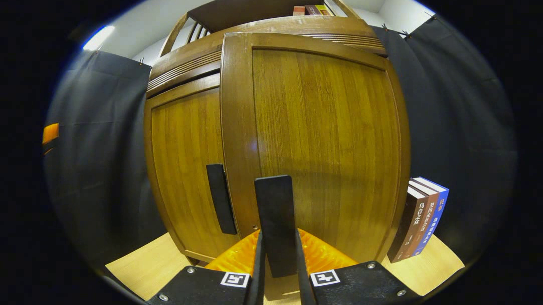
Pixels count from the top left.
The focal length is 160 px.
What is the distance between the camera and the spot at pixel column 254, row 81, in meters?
0.176
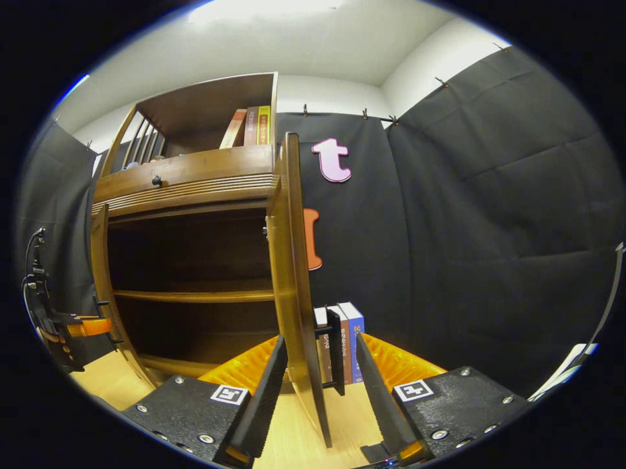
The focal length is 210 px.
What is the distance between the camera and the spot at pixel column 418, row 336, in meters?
0.894
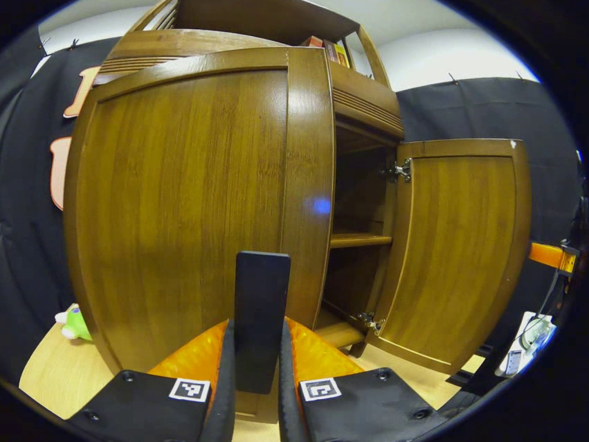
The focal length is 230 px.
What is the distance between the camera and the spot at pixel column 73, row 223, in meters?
0.152
